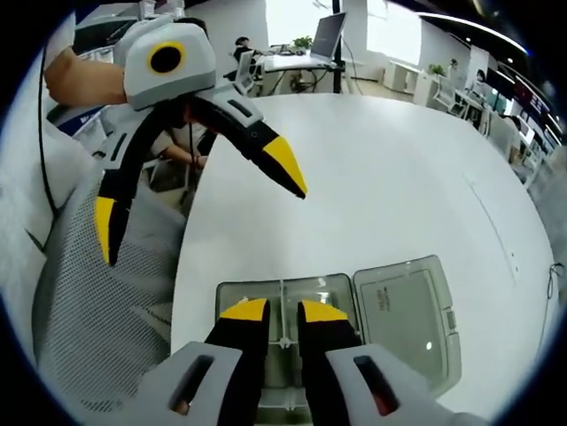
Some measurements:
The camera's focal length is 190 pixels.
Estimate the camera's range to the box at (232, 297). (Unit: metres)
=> About 0.151 m
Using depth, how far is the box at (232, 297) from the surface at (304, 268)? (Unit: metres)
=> About 0.086 m
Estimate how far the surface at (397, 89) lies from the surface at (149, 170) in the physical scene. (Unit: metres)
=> About 4.850 m
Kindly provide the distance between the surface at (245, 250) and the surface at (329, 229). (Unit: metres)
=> About 0.105 m
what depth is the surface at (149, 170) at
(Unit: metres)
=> About 0.836 m
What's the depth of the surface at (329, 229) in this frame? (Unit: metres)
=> About 0.229 m
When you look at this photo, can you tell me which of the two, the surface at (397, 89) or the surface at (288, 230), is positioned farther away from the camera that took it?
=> The surface at (397, 89)
